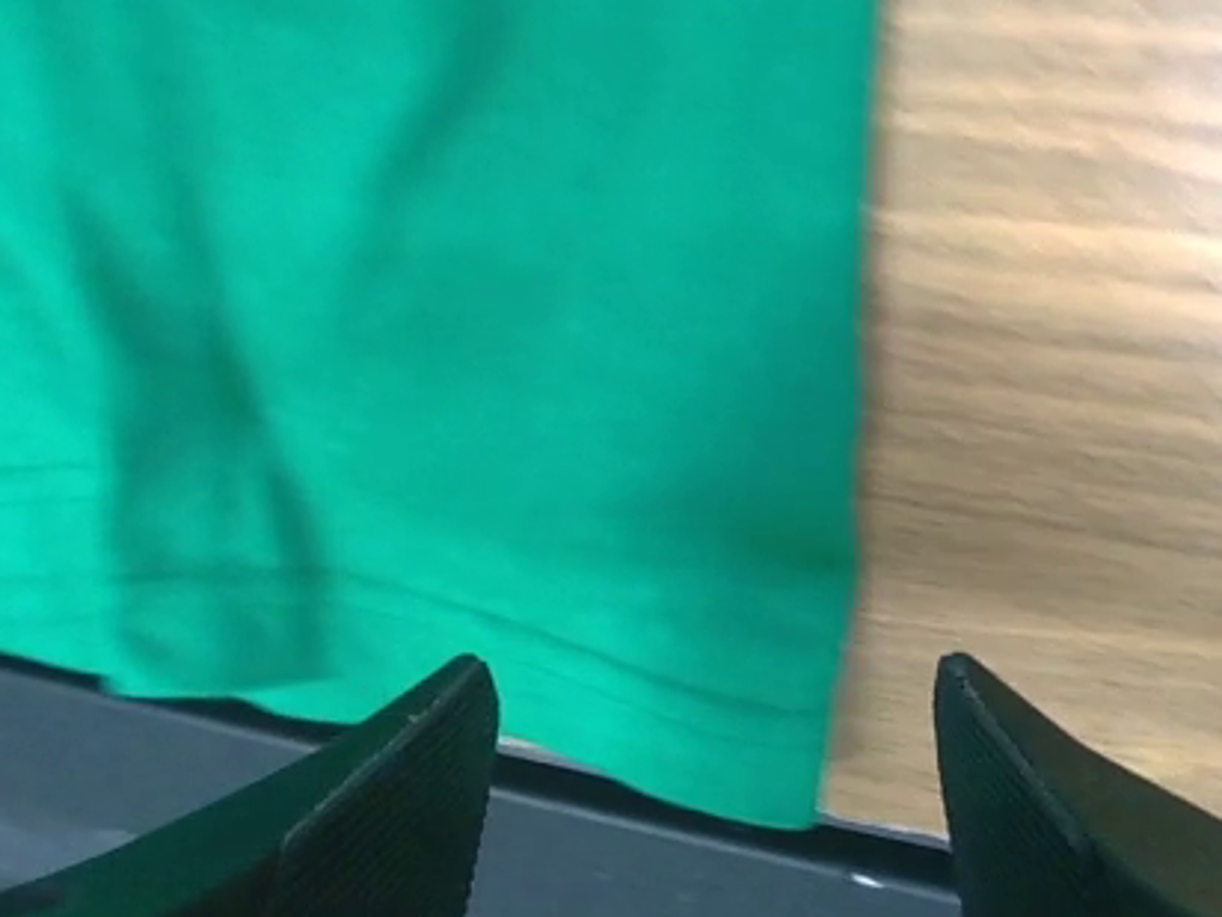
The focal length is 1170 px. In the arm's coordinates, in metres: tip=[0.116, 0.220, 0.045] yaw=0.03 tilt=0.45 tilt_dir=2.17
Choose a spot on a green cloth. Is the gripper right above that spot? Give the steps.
Green cloth: at (327, 212)
Going straight down, the gripper lands at: (771, 555)
Offset right in the picture ≈ -0.066 m
Offset up in the picture ≈ 0.049 m
Picture right, in the arm's axes = (cos(yaw), sin(yaw)) = (cos(0.03), sin(0.03)) = (1.000, 0.030)
Picture up, in the arm's axes = (-sin(yaw), cos(yaw)) = (-0.030, 1.000)
Move = offset right × picture right + offset up × picture up = -0.066 × (1.000, 0.030) + 0.049 × (-0.030, 1.000) = (-0.067, 0.047) m
Goal = tip + move = (0.116, 0.220) + (-0.067, 0.047) = (0.049, 0.267) m
Distance to move = √((-0.067)² + 0.047²) = 0.082 m
Lined up (within 0.02 m)? 0.082 ≥ 0.02, so no
